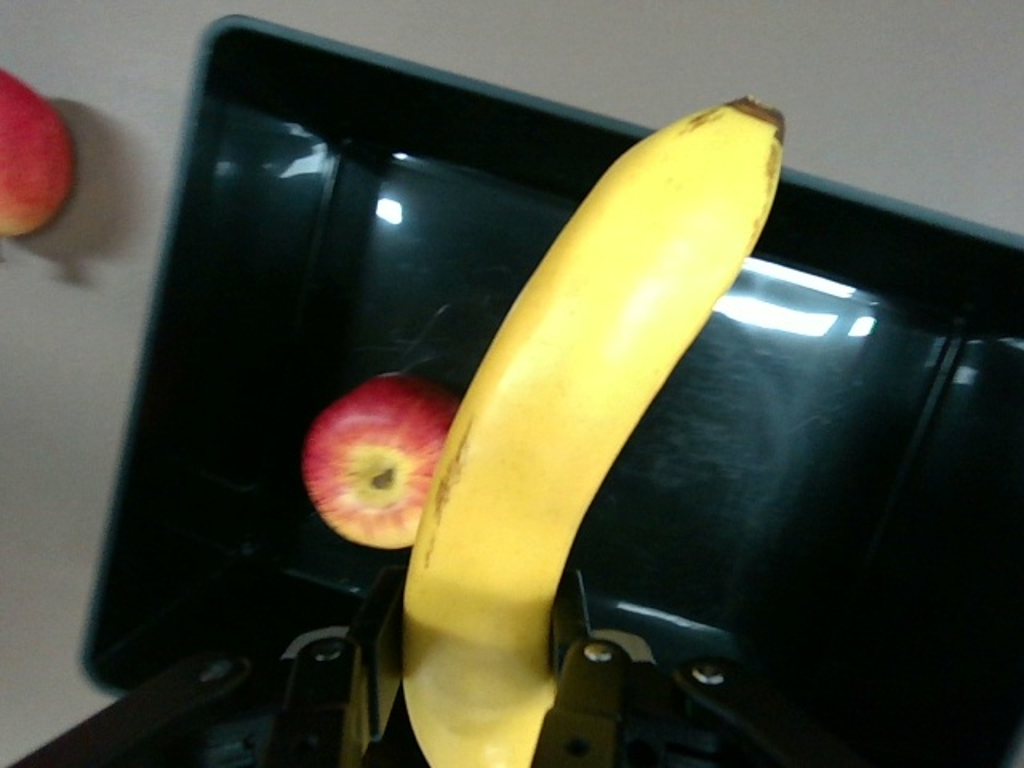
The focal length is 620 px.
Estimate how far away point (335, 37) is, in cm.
28.2
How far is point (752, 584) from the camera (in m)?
0.303
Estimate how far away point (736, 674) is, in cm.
10.9
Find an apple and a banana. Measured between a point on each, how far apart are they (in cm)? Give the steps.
Apple: at (372, 448), depth ≈ 23.9 cm
Banana: at (624, 288), depth ≈ 12.2 cm
Offset in the image plane ≈ 8.8 cm
Depth offset = 23.9 - 12.2 = 11.7 cm
Total distance = √(offset in the image plane² + depth offset²) = √(8.8² + 11.7²) = 14.6 cm
